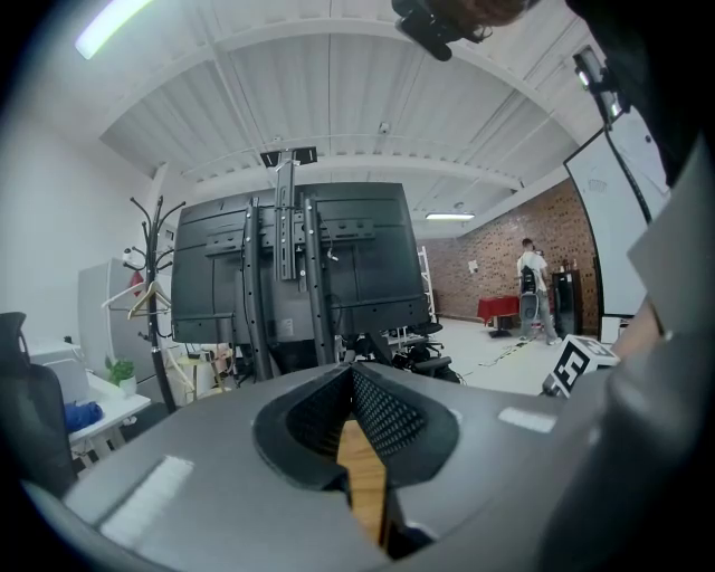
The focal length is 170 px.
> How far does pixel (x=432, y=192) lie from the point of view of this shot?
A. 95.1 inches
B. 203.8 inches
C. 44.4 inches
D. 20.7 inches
A.
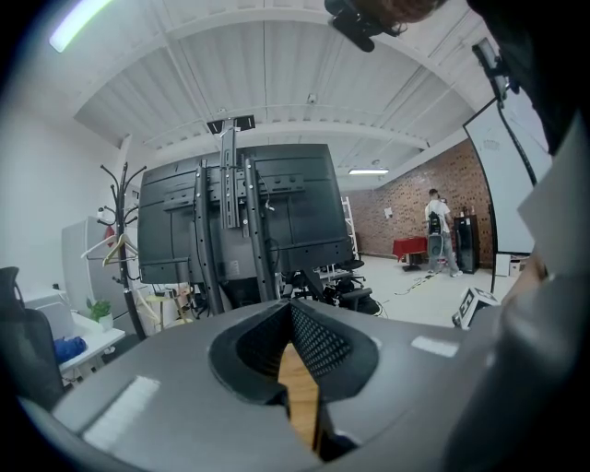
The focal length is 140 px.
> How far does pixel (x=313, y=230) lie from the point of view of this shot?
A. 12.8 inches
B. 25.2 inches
B.
